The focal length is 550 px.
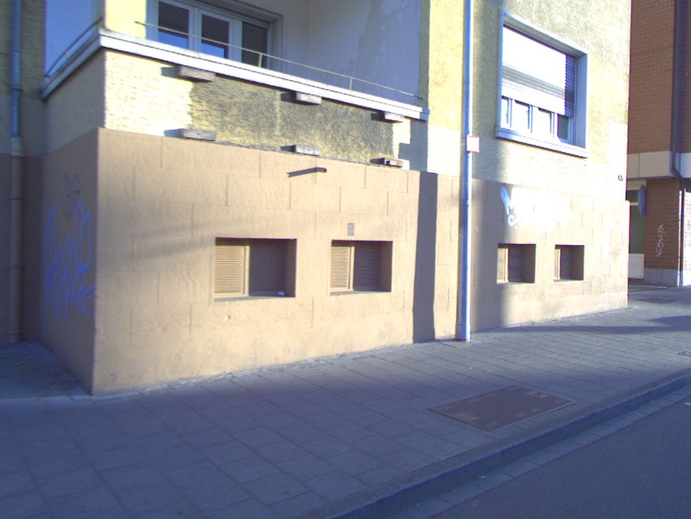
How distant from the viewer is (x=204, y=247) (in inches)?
205

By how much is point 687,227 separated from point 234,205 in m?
16.3

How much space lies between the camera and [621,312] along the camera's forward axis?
1000 cm

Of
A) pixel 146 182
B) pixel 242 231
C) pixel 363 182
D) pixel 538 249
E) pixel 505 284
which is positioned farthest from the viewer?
pixel 538 249

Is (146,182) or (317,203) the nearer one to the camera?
(146,182)

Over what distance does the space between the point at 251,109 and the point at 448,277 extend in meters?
3.49

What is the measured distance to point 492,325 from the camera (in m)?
8.09

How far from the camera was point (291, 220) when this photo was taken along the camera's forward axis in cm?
580

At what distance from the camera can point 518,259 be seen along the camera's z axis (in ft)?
28.9

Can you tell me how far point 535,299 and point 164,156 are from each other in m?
6.25

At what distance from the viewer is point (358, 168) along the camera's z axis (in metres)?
6.35

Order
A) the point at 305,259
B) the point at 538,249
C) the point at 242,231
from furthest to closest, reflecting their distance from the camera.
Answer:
the point at 538,249 → the point at 305,259 → the point at 242,231

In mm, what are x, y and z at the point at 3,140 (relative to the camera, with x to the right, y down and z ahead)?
(-3949, -1323, 6331)

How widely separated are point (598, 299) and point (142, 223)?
844 centimetres

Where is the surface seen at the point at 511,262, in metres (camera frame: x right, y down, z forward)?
(2.67, 0.04, 8.73)

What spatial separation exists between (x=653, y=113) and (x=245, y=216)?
51.6ft

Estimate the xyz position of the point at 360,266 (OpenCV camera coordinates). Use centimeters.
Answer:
(18, 8, 671)

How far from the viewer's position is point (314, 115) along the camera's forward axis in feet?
19.6

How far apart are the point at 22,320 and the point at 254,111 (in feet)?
11.9

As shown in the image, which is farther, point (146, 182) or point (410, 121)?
point (410, 121)

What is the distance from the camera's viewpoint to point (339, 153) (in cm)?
622

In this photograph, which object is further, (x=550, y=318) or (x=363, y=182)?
(x=550, y=318)

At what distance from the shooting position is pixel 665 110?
16.3m
